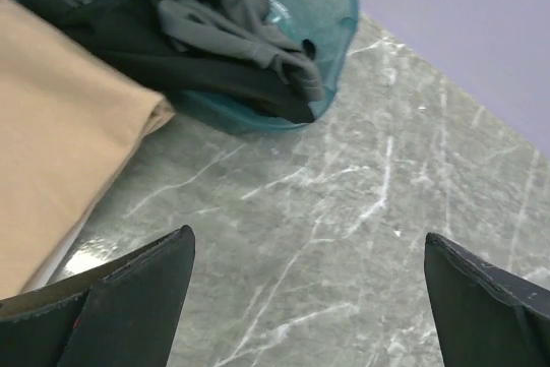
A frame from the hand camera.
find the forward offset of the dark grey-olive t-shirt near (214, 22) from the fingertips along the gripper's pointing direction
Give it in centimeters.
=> Approximately 19.8 cm
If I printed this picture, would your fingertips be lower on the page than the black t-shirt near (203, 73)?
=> Yes
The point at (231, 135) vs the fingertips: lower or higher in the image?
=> Higher
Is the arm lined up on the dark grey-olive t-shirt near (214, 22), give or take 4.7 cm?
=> No
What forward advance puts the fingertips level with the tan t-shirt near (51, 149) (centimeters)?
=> Approximately 9.3 cm
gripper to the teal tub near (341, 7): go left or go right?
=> Right
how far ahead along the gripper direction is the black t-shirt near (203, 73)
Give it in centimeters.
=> Approximately 14.7 cm
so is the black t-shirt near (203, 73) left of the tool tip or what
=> Yes
